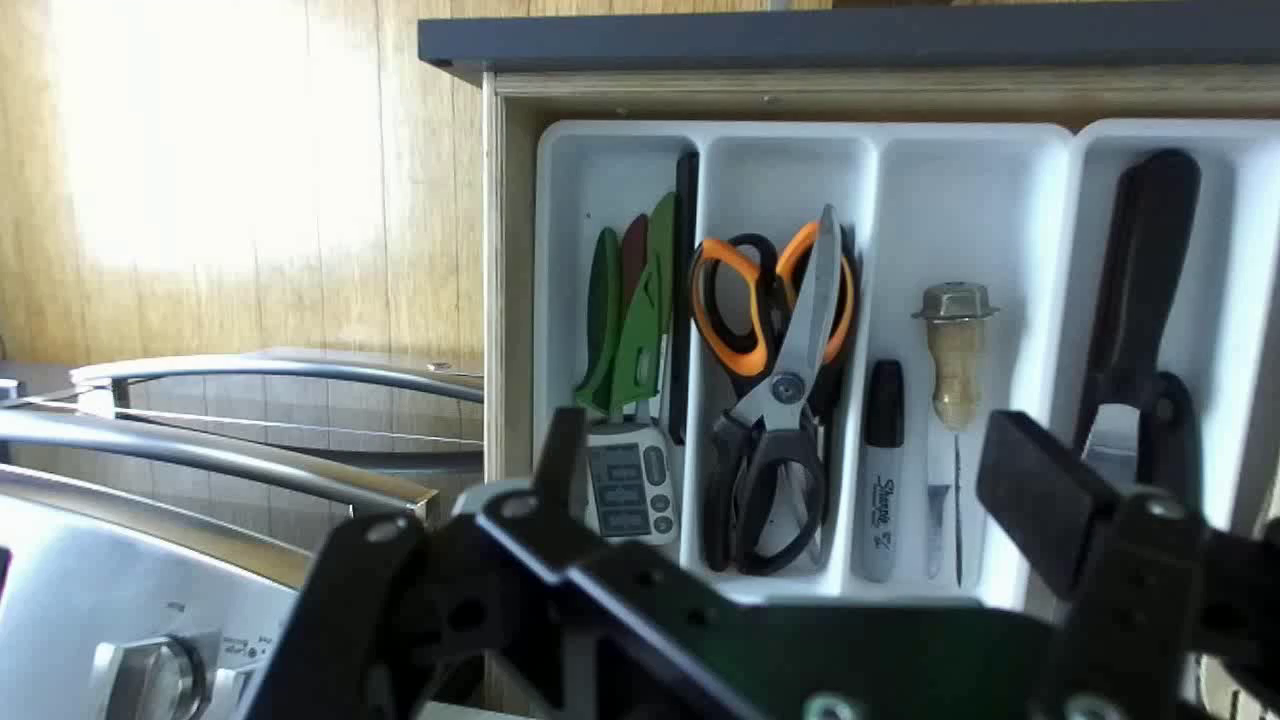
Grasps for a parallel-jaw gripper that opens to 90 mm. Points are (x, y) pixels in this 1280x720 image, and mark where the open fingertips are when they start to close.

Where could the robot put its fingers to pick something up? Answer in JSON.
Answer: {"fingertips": [[914, 346], [996, 335]]}

